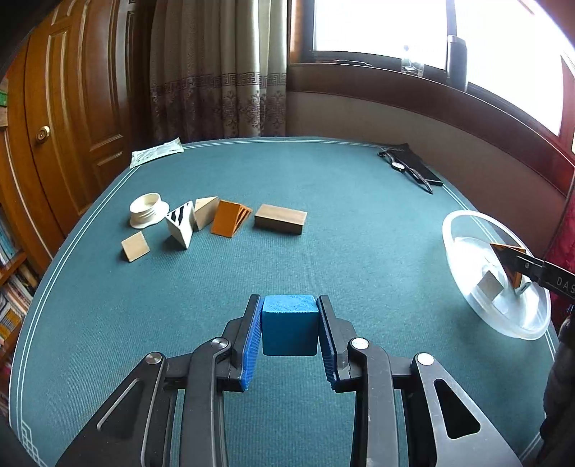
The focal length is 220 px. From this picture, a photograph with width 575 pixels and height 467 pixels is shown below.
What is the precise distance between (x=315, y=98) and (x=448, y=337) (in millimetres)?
752

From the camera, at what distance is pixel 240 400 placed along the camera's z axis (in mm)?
126

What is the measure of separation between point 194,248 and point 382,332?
0.211 meters

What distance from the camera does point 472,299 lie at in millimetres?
166

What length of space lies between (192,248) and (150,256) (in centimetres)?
5.4

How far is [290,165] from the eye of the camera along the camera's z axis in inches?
15.81

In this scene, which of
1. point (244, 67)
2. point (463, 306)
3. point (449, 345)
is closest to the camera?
point (449, 345)

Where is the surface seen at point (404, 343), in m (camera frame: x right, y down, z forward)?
(0.101, 0.087, 0.158)

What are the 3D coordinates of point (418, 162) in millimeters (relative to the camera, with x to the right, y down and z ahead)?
(328, -204, 456)

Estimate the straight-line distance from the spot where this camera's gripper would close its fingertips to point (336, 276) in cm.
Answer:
9.6

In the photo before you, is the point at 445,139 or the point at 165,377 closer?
the point at 165,377

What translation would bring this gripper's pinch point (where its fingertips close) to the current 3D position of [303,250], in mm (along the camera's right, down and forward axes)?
(17, -28, 108)

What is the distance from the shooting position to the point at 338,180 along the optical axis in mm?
363

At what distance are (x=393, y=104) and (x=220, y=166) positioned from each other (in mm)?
521

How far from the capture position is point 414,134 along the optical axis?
0.517 meters

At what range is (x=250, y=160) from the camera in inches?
16.26

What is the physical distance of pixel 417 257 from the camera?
0.771ft

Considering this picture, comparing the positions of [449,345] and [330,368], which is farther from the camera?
[449,345]

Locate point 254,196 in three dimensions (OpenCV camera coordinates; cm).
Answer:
(-4.8, -6.9, 31.7)

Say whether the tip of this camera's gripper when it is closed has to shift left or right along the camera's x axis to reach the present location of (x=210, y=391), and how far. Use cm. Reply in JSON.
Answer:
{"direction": "left", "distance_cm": 2.3}

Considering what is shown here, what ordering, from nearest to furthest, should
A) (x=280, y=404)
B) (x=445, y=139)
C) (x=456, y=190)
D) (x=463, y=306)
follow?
(x=280, y=404) → (x=463, y=306) → (x=456, y=190) → (x=445, y=139)

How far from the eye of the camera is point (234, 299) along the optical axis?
190mm

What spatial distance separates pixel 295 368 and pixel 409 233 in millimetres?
227

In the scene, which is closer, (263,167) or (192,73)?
(263,167)

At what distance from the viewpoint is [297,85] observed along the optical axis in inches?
24.85

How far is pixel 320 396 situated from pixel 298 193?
0.270 m

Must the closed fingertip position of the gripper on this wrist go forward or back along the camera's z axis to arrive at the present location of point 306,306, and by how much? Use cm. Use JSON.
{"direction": "back", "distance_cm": 2.5}
